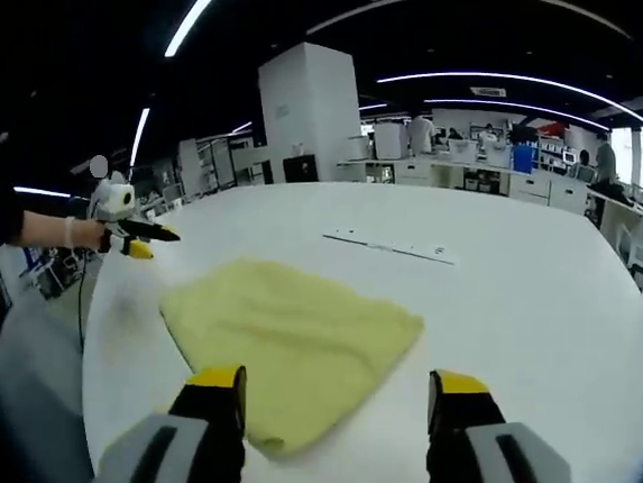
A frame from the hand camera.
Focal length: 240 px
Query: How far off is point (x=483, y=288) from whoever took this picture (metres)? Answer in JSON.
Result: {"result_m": 0.27}
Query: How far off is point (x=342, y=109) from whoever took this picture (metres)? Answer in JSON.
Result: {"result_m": 2.83}
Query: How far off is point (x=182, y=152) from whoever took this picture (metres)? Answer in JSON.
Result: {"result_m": 4.89}
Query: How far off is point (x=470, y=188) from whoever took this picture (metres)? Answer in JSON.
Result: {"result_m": 3.83}
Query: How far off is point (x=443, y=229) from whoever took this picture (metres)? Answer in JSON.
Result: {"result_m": 0.48}
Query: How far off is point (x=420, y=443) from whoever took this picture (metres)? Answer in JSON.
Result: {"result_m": 0.12}
